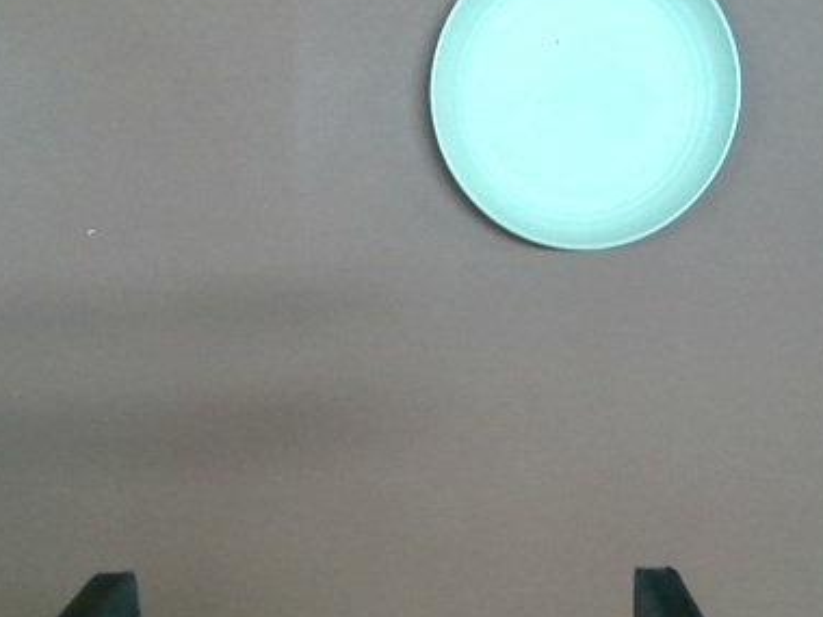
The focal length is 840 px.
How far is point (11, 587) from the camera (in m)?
0.651
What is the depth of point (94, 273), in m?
0.625
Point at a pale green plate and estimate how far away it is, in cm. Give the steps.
Position in the image: (583, 87)
Edges: (432, 89), (739, 89)
Apparent span = 739 - 432 = 307 px
Actual span: about 22.6 cm
Distance from the camera = focal length * actual span / apparent span = 840 * 22.6 / 307 = 61.8 cm
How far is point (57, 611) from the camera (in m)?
0.655
